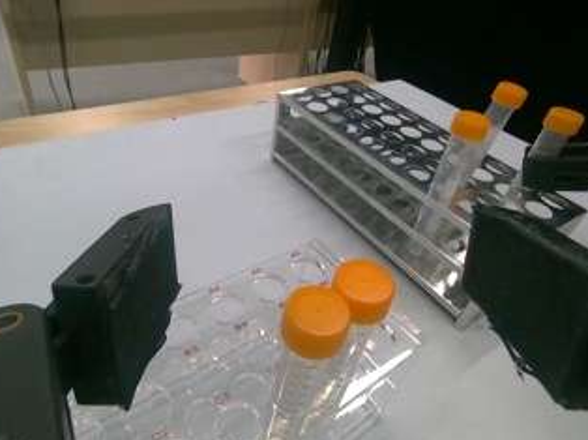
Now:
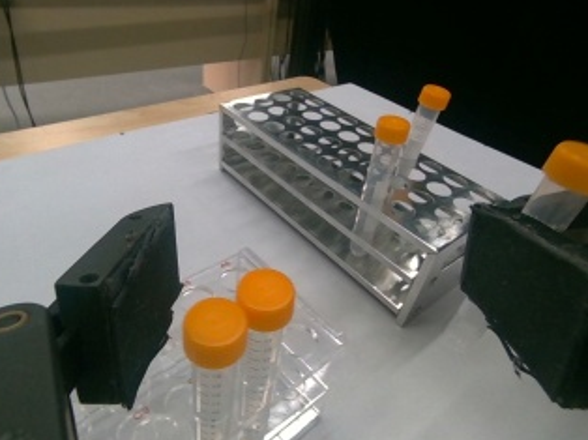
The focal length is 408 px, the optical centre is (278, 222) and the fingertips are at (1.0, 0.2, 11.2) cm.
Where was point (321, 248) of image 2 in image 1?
[376, 244]
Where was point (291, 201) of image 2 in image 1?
[347, 194]
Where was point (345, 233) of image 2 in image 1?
[406, 230]
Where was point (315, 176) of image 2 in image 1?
[378, 171]
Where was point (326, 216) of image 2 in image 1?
[386, 212]
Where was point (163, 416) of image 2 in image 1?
[241, 404]
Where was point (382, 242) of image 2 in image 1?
[446, 242]
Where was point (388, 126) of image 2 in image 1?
[466, 121]
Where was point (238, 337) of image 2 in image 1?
[343, 328]
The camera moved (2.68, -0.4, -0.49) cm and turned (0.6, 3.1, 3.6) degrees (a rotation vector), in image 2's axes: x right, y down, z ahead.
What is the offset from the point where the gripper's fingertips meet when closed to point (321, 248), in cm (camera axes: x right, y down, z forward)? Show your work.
Same point in image 1: (376, 244)
Lens distortion: small
Corrected for the turn = (376, 244) rotated by (-0.6, -3.1, -3.6) degrees = (354, 243)
Parallax in x = 354 - 321 = 33 px
Pixels from centre = 354 - 278 = 76 px
Depth = (focal length * move right - pixels from centre * move ahead) / parallax = (408 * 2.68 - 76 * (-0.49)) / 33 = (1093.44 - (-37.24)) / 33 = 1130.68 / 33 = 34.3 cm
Right of the camera = (x - centre x) * depth / focal length = (321 - 278) * 34.3 / 408 = 3.6 cm
Down from the camera = (y - centre y) * depth / focal length = (248 - 222) * 34.3 / 408 = 2.2 cm
Offset = (right, down, depth) - fingertips = (3.6, 2.2, 34.3) - (1.0, 0.2, 11.2) = (2.6, 2.0, 23.1) cm
Would the fingertips close on that exact spot? no
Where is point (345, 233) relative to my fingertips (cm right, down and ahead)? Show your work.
Same point in image 1: (406, 230)
Lens distortion: small
Corrected for the turn = (406, 230) rotated by (-0.6, -3.1, -3.6) degrees = (383, 227)
Parallax in x = 383 - 345 = 38 px
Pixels from centre = 383 - 278 = 105 px
Depth = (focal length * move right - pixels from centre * move ahead) / parallax = (408 * 2.68 - 105 * (-0.49)) / 38 = (1093.44 - (-51.45)) / 38 = 1144.89 / 38 = 30.1 cm
Right of the camera = (x - centre x) * depth / focal length = (345 - 278) * 30.1 / 408 = 4.9 cm
Down from the camera = (y - centre y) * depth / focal length = (233 - 222) * 30.1 / 408 = 0.8 cm
Offset = (right, down, depth) - fingertips = (4.9, 0.8, 30.1) - (1.0, 0.2, 11.2) = (3.9, 0.6, 18.9) cm
Would the fingertips close on that exact spot? no
